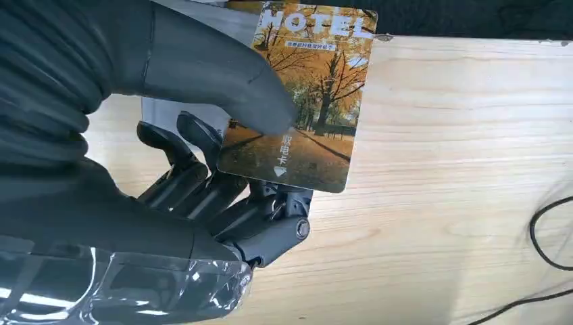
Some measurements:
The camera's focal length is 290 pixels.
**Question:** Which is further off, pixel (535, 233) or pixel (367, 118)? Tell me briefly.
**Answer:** Given pixel (535, 233) and pixel (367, 118), the farther one from the lens is pixel (535, 233).

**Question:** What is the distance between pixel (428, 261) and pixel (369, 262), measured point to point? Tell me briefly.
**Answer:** The real-world distance between pixel (428, 261) and pixel (369, 262) is approximately 71 mm.

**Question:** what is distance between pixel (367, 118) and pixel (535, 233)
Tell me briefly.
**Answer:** The distance from pixel (367, 118) to pixel (535, 233) is 260 mm.

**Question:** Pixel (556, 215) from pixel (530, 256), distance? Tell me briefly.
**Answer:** The Euclidean distance from pixel (556, 215) to pixel (530, 256) measures 59 mm.

